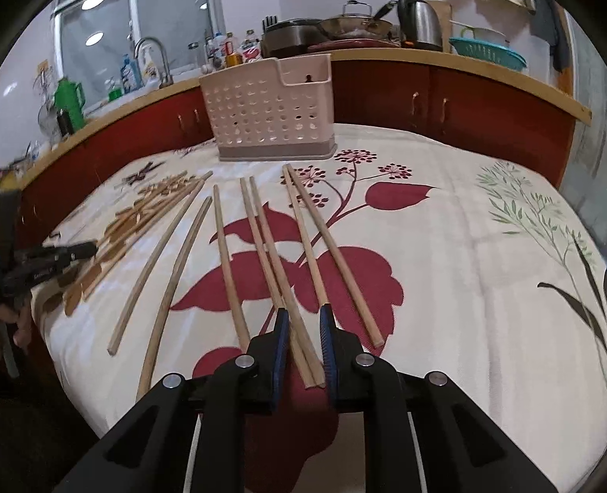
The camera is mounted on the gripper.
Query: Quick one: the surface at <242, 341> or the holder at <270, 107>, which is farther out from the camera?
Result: the holder at <270, 107>
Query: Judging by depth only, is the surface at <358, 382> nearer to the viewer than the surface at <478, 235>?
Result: yes
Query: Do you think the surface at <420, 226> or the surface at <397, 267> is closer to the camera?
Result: the surface at <397, 267>
